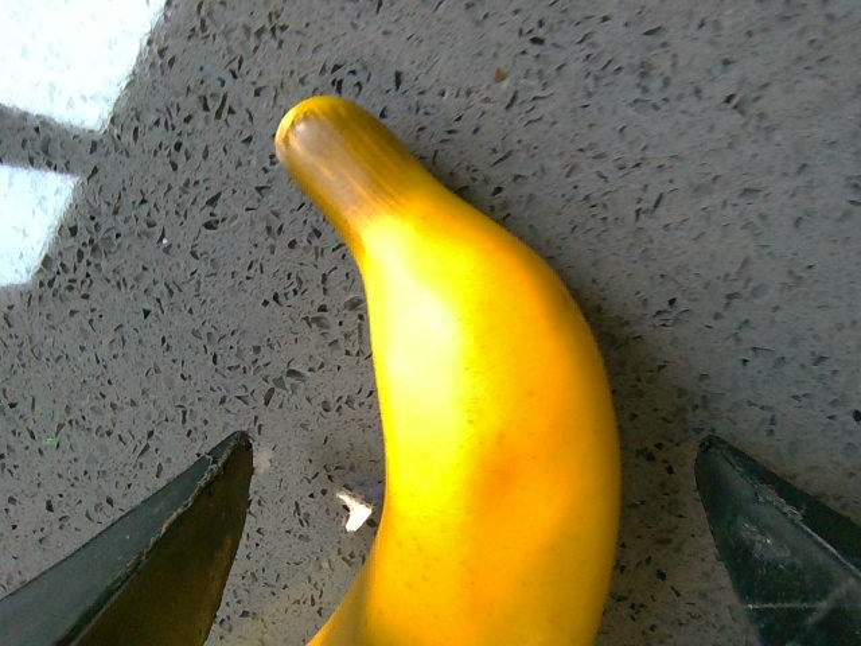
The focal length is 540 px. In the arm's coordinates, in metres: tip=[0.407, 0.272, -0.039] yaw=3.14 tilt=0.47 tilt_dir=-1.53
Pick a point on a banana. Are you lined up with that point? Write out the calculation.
Banana: pixel (494, 548)
Going straight down, the gripper lands at: (473, 449)
Error right in the image: about 0.002 m
Error up in the image: about -0.008 m
Image right, in the arm's axes = (cos(yaw), sin(yaw)) = (cos(3.14), sin(3.14)) = (-1.000, 0.002)
Image up, in the arm's axes = (-sin(yaw), cos(yaw)) = (-0.002, -1.000)
Move = error right * image right + error up * image up = 0.002 * (-1.000, 0.002) + (-0.008) * (-0.002, -1.000) = (-0.002, 0.008) m
Target = tip + move = (0.407, 0.272) + (-0.002, 0.008) = (0.405, 0.280) m
Length of the move = sqrt((-0.002)^2 + 0.008^2) = 0.008 m
Lined up (within 0.02 m)? 0.008 < 0.02, so yes
